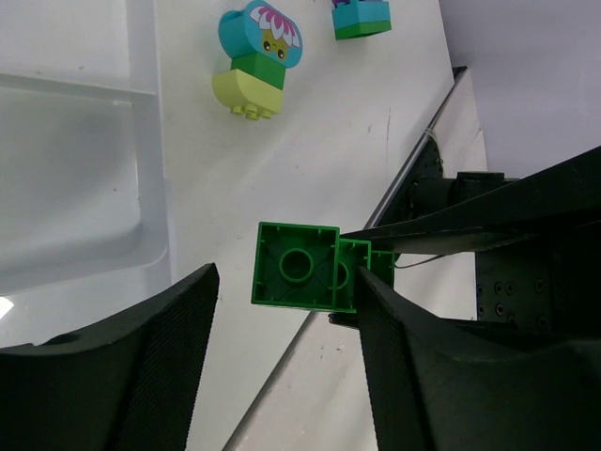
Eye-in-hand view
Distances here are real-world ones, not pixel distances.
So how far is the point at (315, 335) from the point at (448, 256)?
Around 404 mm
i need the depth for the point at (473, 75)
Around 654 mm
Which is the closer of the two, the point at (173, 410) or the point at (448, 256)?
The point at (173, 410)
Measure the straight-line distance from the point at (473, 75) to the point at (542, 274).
Around 619 mm
